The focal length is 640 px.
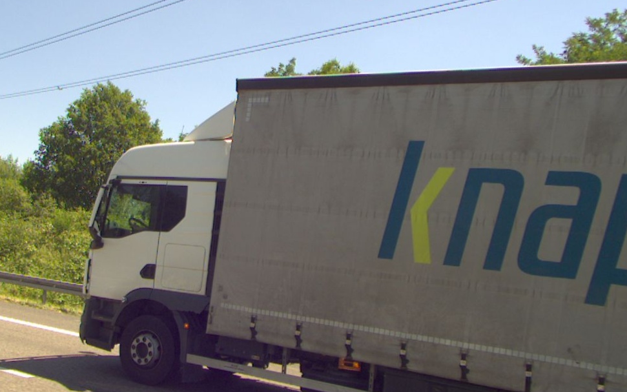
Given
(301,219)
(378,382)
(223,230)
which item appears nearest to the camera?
(301,219)

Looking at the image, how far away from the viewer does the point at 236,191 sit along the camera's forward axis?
769 cm

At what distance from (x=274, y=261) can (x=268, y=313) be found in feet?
1.83

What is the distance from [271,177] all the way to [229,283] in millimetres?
1303

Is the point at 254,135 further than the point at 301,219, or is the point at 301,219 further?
the point at 254,135

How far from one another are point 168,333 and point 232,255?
4.29 feet

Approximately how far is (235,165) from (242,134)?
0.45m

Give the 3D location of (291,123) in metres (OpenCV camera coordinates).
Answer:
(-0.27, -0.79, 7.45)

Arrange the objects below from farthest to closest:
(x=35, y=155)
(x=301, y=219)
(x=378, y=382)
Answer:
(x=35, y=155)
(x=378, y=382)
(x=301, y=219)

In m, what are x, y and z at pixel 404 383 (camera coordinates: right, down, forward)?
(0.96, 1.93, 6.90)

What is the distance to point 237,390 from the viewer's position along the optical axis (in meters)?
7.16

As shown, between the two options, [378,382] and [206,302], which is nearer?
[206,302]

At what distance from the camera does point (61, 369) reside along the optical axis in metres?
7.92

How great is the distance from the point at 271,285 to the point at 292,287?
0.27 m

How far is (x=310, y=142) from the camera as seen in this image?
7.22 metres

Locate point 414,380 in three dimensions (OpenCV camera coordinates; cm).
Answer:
(105, 186, 677)

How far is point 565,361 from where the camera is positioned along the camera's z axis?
5.96 metres

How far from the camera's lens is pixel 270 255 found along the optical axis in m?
7.38

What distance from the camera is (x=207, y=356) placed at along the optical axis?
7.42m

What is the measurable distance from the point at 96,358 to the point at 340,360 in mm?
4337

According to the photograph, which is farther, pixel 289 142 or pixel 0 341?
pixel 0 341

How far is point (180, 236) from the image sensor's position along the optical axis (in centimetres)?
786

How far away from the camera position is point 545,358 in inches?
237
